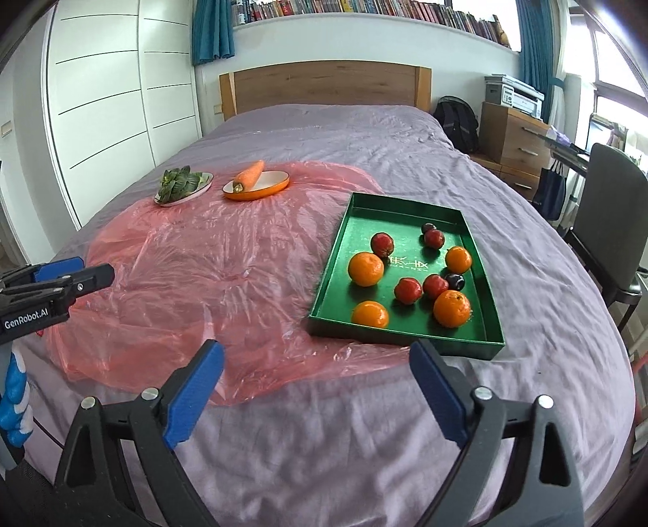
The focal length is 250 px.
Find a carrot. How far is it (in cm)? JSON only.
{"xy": [246, 180], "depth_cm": 55.2}
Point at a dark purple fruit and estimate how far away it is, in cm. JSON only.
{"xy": [455, 280], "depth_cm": 29.0}
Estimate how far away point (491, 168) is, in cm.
126.0
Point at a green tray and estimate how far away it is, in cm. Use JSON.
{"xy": [369, 215], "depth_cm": 45.3}
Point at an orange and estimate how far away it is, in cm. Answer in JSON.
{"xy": [365, 269], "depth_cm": 29.9}
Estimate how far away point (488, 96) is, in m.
1.162
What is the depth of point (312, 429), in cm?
18.4
